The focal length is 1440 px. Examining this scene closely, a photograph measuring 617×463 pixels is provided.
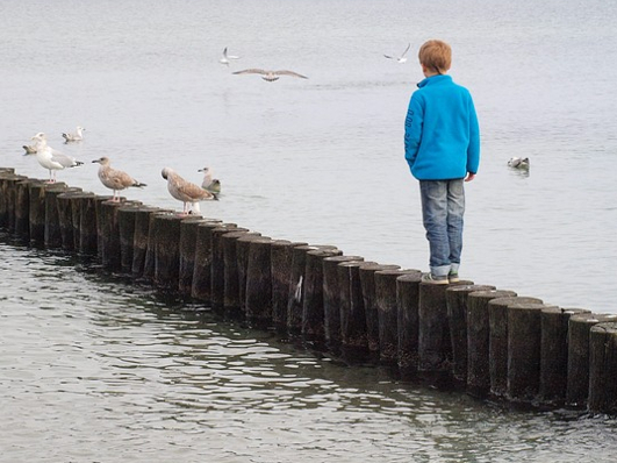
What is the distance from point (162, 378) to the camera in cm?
1241

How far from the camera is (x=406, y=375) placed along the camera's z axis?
40.3 ft

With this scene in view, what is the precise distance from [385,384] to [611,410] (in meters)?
2.06

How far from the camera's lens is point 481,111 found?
155 ft

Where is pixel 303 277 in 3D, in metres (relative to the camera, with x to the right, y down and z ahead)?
(-0.04, 0.43, 13.56)

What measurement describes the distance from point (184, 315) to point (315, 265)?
1.98 meters

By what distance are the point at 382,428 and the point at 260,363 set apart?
2.15 m

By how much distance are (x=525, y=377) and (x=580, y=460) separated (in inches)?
48.7

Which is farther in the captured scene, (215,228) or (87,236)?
(87,236)

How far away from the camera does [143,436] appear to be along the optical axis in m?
10.8

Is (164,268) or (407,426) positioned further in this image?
(164,268)

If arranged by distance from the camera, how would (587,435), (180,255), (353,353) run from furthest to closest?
(180,255) → (353,353) → (587,435)

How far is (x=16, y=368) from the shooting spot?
42.2 feet

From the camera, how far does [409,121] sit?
11927mm

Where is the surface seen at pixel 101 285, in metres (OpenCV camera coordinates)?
(-2.33, 0.61, 16.22)

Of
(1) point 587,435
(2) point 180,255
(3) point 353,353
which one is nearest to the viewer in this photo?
(1) point 587,435

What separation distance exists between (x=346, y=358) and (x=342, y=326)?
414 mm

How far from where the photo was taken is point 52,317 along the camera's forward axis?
48.5 ft

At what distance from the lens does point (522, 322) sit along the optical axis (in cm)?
1119

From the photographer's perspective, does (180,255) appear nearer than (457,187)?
No

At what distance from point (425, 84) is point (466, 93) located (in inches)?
13.9

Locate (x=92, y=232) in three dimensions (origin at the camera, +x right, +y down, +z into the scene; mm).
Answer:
(-2675, 7, 17838)

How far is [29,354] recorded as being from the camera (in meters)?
13.3
